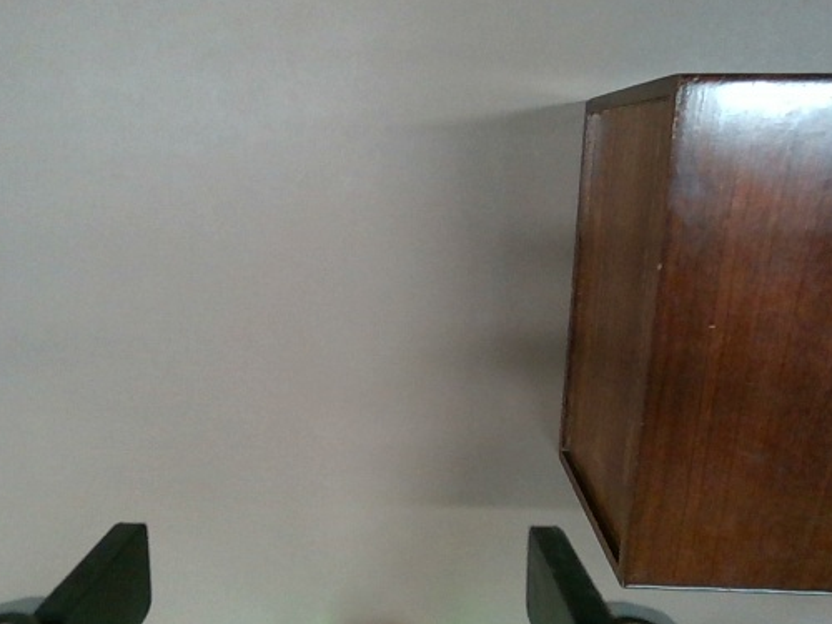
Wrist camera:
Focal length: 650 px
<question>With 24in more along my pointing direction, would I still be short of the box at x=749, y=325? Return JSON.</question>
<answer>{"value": false}</answer>
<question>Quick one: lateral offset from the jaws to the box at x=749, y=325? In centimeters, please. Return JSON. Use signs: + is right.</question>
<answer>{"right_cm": 24.4}</answer>
